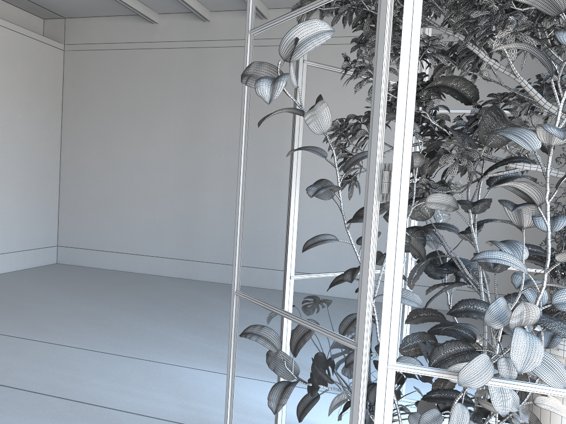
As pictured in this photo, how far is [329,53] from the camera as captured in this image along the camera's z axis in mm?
7289

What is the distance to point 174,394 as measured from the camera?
3.72 meters

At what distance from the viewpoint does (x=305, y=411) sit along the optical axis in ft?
6.26

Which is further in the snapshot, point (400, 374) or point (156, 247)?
point (156, 247)

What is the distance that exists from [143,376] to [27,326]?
1.91 metres

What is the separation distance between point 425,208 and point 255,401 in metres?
2.19

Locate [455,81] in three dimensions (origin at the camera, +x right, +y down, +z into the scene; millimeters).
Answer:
(783, -593, 2223)

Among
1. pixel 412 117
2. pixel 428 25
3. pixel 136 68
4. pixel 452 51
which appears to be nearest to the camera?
pixel 412 117

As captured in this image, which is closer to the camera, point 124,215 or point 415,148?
point 415,148

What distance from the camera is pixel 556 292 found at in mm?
1216

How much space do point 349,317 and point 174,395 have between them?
97.7 inches

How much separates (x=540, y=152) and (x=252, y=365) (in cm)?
480

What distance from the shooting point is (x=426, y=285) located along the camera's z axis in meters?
7.01

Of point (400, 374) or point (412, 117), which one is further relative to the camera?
point (400, 374)

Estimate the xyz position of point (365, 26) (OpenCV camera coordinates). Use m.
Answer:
(0.38, -0.86, 2.26)

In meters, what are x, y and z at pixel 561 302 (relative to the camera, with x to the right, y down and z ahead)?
(0.68, 0.22, 1.20)

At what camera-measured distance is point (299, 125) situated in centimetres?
248

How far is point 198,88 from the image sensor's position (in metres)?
7.90

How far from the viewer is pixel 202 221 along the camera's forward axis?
314 inches

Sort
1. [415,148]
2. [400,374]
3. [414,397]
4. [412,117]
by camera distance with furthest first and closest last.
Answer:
[415,148]
[414,397]
[400,374]
[412,117]

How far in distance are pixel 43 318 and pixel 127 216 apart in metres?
3.10

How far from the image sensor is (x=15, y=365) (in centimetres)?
410

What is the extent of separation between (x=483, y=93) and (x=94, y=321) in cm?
575
